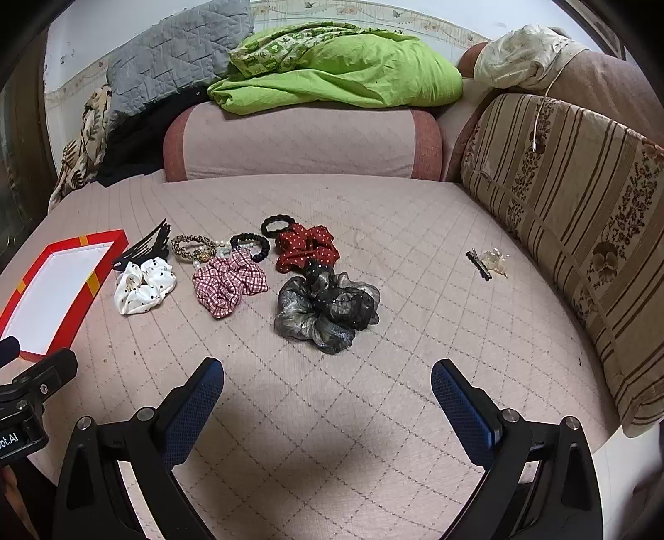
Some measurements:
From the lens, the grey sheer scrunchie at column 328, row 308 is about 22.1 centimetres away.
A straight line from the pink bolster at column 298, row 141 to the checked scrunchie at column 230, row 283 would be 46.9 centimetres long.
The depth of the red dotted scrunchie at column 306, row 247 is 32.4 centimetres.
